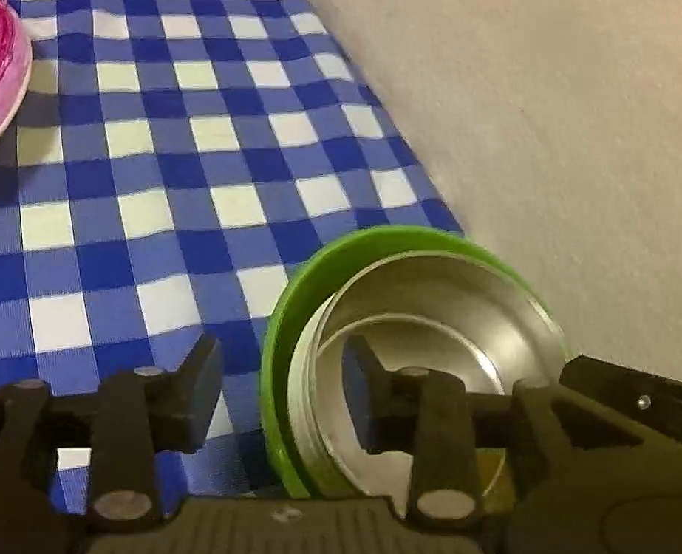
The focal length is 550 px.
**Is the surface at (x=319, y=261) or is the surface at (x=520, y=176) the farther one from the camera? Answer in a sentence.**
As for the surface at (x=319, y=261) and the surface at (x=520, y=176), the farther away is the surface at (x=520, y=176).

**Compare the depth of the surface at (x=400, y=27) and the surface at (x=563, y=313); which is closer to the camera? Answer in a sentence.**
Checking the surface at (x=400, y=27) against the surface at (x=563, y=313), the one with less depth is the surface at (x=563, y=313).

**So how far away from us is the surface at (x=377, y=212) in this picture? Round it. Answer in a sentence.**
From the lens, the surface at (x=377, y=212) is about 35 cm away.

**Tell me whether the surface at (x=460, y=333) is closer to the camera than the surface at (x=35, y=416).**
no

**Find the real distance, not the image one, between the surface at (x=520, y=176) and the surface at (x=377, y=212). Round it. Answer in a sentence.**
From the surface at (x=520, y=176) to the surface at (x=377, y=212) it is 10 cm.

